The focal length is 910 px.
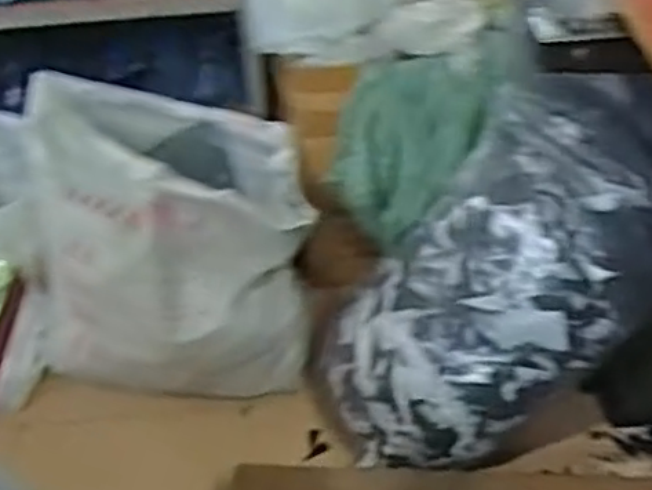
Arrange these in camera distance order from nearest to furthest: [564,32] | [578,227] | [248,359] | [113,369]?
[564,32]
[578,227]
[113,369]
[248,359]

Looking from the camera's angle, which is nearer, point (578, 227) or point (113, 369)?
point (578, 227)

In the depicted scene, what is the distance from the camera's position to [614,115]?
1.429 meters

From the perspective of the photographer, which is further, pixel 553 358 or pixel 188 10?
pixel 188 10

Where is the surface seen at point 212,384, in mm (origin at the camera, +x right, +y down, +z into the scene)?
(-233, 287, 1865)

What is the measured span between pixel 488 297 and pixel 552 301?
0.360ft

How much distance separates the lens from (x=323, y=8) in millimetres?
1894

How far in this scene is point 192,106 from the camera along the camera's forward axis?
212.9 cm

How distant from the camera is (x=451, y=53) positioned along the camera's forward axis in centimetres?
184.6

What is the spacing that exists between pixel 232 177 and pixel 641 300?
3.048ft

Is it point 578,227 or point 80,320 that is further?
point 80,320

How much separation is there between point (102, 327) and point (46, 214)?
24.1 centimetres

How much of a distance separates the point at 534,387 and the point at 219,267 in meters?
0.685

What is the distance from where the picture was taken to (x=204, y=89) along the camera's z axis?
2118 mm

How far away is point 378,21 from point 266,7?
0.233 m

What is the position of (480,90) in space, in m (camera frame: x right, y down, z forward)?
(0.315, -0.314, 1.886)

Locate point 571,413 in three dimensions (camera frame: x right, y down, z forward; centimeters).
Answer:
(51.6, 35.3, 189.6)

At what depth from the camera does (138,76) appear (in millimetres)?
2050

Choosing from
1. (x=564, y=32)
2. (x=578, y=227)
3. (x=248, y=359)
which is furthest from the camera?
(x=248, y=359)

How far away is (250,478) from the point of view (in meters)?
1.636

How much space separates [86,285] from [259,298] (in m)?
0.372

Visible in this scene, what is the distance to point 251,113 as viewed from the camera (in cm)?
214.1

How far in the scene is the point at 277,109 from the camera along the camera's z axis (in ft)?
6.972
